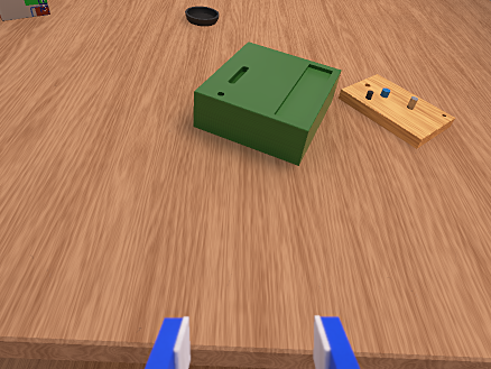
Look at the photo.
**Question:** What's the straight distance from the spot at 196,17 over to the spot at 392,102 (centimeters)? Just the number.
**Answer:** 31.8

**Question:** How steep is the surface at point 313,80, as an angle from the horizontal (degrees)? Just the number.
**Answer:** 0

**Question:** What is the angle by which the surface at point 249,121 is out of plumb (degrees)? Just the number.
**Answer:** 0

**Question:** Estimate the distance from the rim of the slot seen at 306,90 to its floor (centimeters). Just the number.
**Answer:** 0.4

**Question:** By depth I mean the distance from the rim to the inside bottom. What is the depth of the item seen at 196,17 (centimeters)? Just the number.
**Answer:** 0.8

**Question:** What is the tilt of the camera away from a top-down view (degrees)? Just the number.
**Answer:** 44

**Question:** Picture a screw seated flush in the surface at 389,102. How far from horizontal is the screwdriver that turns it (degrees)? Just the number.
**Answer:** 88

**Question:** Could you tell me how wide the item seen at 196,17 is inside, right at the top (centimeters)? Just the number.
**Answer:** 4.5

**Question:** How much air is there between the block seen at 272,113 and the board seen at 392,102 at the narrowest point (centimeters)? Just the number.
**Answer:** 1.3

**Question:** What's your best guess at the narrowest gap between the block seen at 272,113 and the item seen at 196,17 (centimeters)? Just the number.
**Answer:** 13.5

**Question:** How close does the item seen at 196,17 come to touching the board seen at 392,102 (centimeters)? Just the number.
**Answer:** 23.0

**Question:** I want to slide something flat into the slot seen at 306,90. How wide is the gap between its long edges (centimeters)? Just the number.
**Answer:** 2.7

